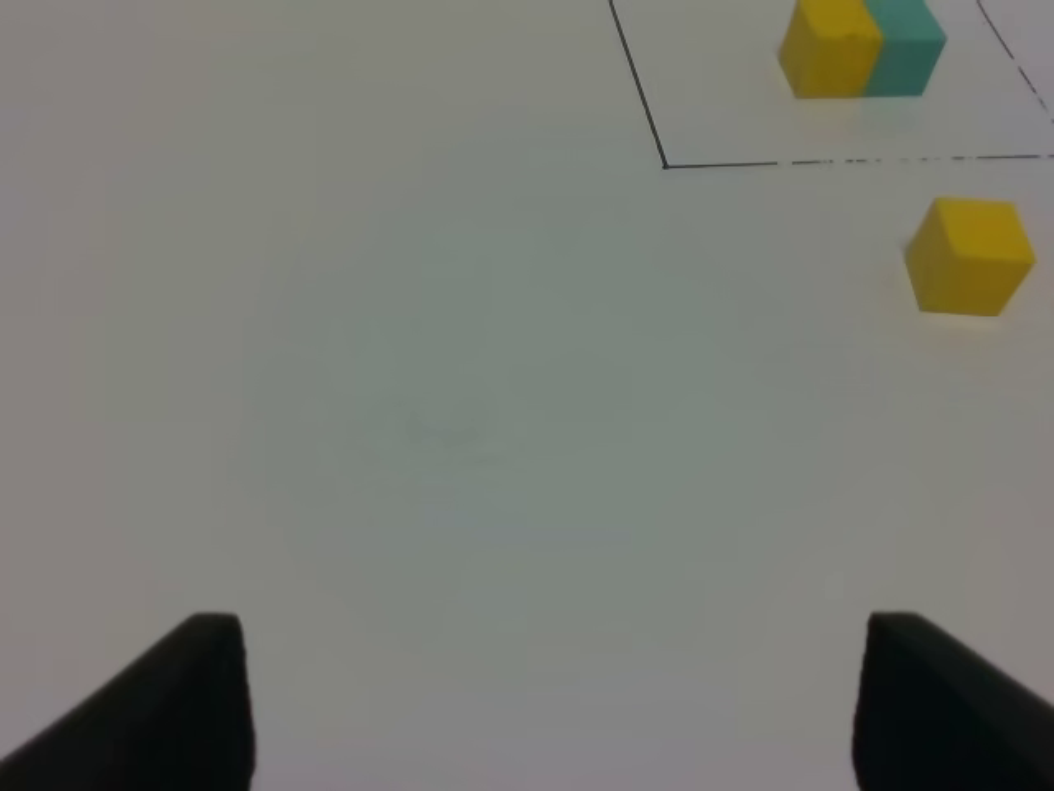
Quick check: width of the yellow cube @ (969, 256)?
approx. 6.1 cm
depth of the yellow cube @ (969, 256)
approx. 46.7 cm
what is distance of the template @ (725, 157) to the camera
approx. 55.5 cm
